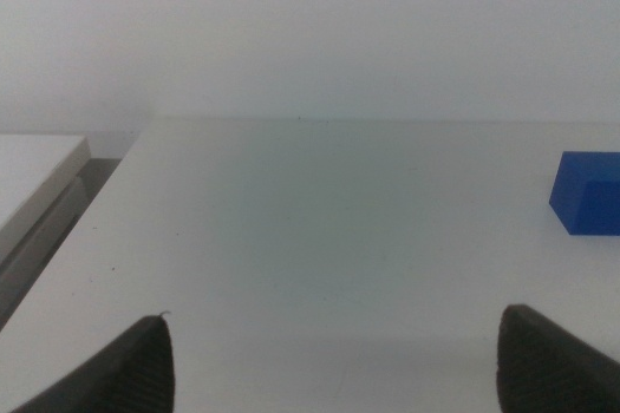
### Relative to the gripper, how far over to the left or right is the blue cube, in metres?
Just about 0.209 m to the right.

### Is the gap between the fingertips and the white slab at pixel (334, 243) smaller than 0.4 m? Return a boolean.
True

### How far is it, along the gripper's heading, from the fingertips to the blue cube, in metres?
Looks like 0.281 m.

